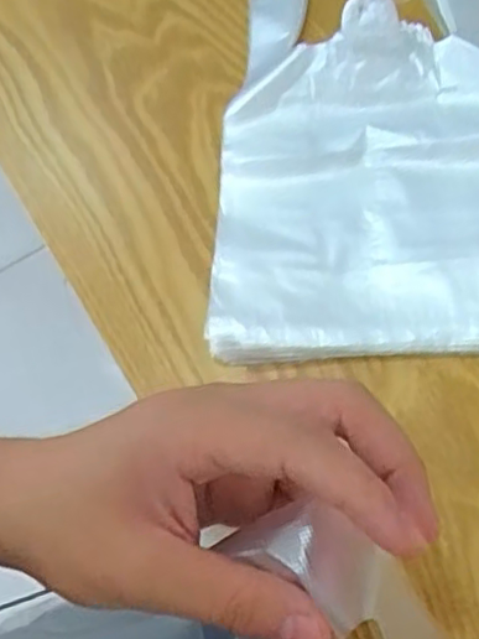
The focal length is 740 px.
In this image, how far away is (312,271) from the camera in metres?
0.348

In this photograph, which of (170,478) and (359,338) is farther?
(359,338)

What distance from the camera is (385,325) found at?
327 millimetres

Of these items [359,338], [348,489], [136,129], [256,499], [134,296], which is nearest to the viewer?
[348,489]

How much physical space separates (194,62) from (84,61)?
2.59 inches

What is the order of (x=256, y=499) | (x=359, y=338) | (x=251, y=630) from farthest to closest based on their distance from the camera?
(x=359, y=338)
(x=256, y=499)
(x=251, y=630)

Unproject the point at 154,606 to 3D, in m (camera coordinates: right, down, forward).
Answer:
(-0.026, 0.088, 0.228)

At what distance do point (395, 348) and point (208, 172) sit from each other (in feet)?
0.481

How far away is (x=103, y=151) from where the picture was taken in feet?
1.363

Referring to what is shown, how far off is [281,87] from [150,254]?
115 millimetres

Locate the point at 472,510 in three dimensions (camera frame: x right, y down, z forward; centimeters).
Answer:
(9.6, 7.9, 29.2)

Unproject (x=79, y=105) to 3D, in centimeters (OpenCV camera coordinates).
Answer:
(-8.9, -12.1, 43.6)

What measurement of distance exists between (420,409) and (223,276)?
0.110 m

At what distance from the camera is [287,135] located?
1.278ft

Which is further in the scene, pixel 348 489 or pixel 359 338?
pixel 359 338

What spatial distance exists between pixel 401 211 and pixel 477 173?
0.043 metres

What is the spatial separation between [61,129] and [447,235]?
0.735ft

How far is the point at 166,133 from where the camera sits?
0.418 m

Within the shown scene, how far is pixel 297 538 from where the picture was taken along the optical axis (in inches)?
9.08

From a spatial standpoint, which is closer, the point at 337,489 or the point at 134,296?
the point at 337,489

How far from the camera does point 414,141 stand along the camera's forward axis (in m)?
0.378

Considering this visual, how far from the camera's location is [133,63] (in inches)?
17.57

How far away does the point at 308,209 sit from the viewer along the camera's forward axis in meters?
0.370
